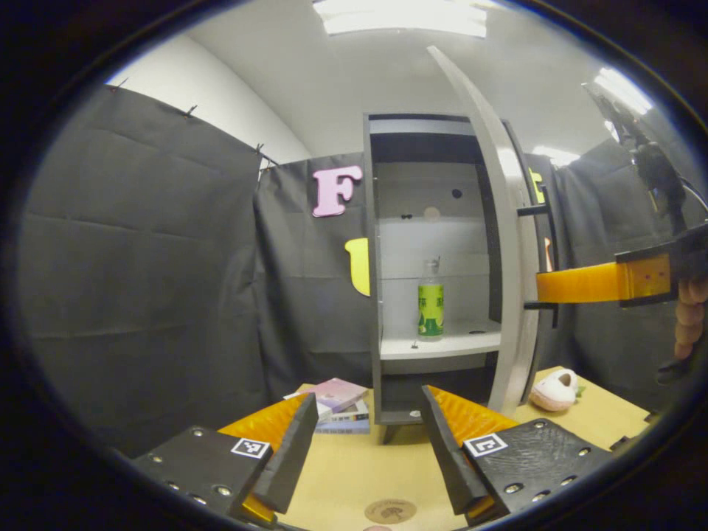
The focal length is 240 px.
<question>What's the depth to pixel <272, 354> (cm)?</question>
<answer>109.4 cm.</answer>
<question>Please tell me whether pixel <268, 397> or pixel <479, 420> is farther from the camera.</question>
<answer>Pixel <268, 397>.</answer>
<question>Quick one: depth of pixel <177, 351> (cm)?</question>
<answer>67.5 cm.</answer>
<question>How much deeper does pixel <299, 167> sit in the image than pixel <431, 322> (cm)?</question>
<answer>78.4 cm.</answer>
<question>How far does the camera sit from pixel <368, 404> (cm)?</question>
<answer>69.6 cm.</answer>
